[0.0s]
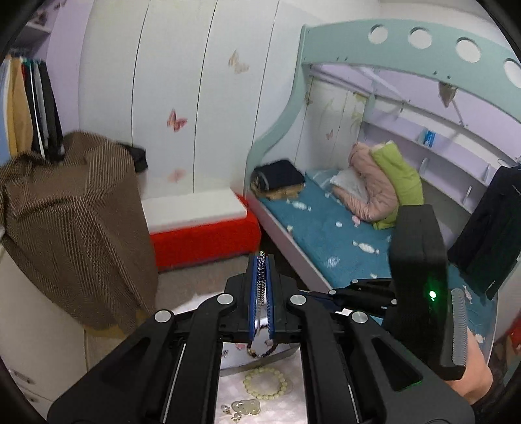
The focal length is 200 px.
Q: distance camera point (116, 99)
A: 76.2 centimeters
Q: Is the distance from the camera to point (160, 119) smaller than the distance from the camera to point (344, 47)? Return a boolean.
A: false
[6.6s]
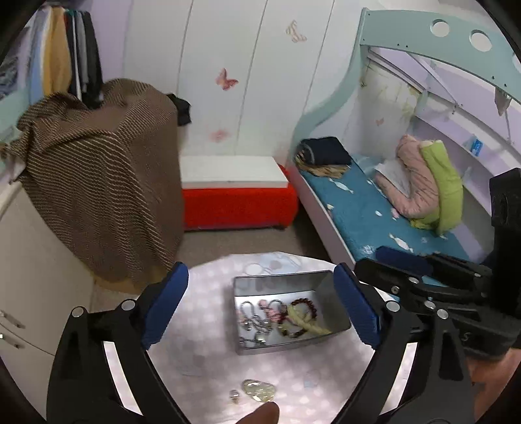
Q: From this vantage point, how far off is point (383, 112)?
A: 126.6 centimeters
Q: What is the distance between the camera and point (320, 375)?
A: 20.3 centimeters
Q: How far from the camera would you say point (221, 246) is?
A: 119.7 centimeters
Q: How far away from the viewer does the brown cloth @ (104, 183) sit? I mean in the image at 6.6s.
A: 39.3 centimeters
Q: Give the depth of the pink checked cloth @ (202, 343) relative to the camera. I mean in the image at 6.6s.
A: 22.2 centimeters
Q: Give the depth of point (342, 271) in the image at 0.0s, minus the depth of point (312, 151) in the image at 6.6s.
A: -28.2 centimeters
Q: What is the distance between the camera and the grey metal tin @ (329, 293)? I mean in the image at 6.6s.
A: 26.6 centimeters
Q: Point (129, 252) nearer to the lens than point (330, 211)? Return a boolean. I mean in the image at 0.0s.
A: true
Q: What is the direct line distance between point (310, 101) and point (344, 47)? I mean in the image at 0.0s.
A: 58.3 centimeters
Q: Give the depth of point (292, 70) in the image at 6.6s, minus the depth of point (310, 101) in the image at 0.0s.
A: -34.3 centimeters
